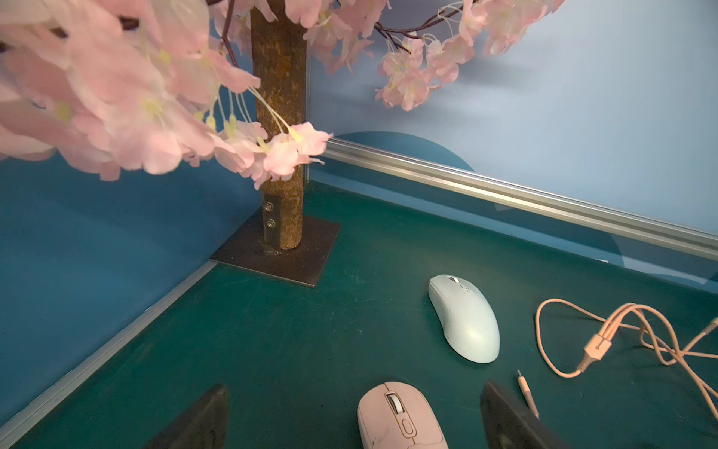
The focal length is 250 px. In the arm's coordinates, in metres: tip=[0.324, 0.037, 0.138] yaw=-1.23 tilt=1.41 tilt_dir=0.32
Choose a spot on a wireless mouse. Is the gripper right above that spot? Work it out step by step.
Wireless mouse: at (465, 312)
Where the gripper would land: below the image
Offset right in the image ≈ 0.136 m
Offset up in the image ≈ 0.130 m
Image right, in the arm's axes = (cos(yaw), sin(yaw)) = (cos(-1.23), sin(-1.23)) = (0.334, -0.942)
Image up, in the arm's axes = (-sin(yaw), cos(yaw)) = (0.942, 0.334)
Move = offset right · image right + offset up · image up = 0.136 · (0.334, -0.942) + 0.130 · (0.942, 0.334) = (0.168, -0.085) m
Goal = tip + move = (0.324, 0.037) + (0.168, -0.085) = (0.492, -0.048) m
Length of the move = √(0.168² + (-0.085)²) = 0.188 m
Lined up (within 0.02 m)? 0.188 ≥ 0.02, so no
